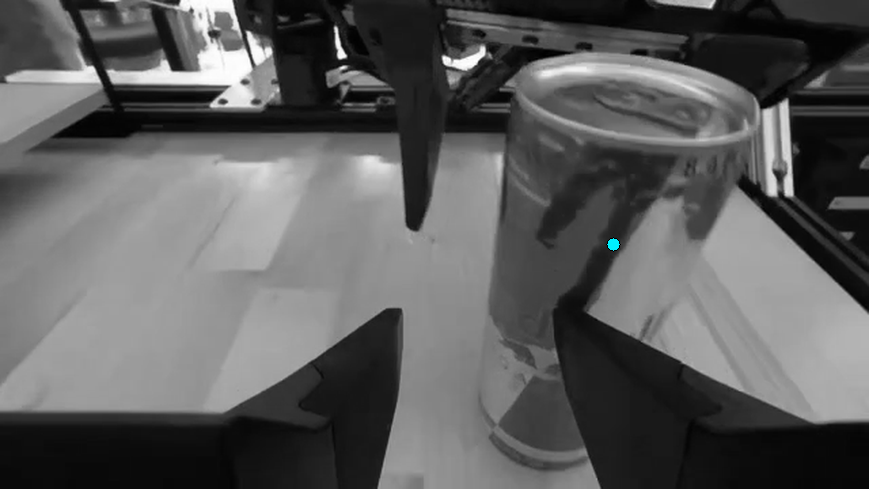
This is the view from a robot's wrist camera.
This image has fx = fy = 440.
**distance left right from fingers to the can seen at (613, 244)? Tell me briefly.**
Best guess: 3.0 cm right.

